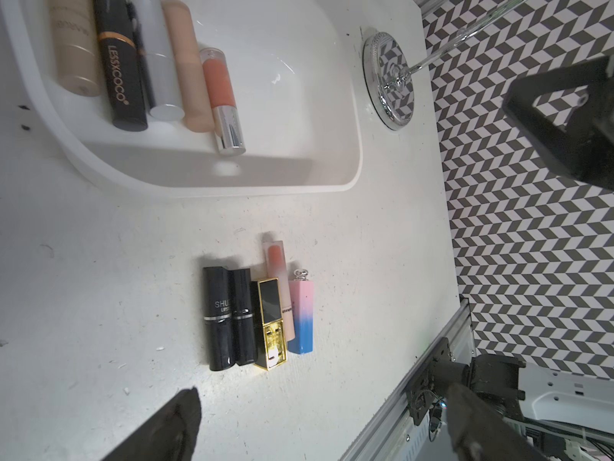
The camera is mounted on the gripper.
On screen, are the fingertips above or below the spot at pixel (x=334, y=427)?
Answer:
In the frame, the fingertips are above the spot at pixel (x=334, y=427).
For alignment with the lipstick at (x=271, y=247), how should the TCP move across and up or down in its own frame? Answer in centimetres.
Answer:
It's 4.0 centimetres left and 3.1 centimetres down in the gripper's frame.
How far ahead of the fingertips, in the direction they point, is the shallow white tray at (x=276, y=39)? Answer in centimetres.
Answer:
Close to 24.9 centimetres.
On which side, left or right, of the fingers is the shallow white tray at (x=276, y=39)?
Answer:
Going by the photo, left.
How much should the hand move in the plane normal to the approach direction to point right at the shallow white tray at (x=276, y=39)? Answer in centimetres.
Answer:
It's 3.3 centimetres left and 14.5 centimetres up.
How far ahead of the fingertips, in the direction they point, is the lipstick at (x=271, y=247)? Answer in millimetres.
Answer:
174 millimetres more.
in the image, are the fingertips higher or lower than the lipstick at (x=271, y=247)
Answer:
In the image, the fingertips appear lower than the lipstick at (x=271, y=247).
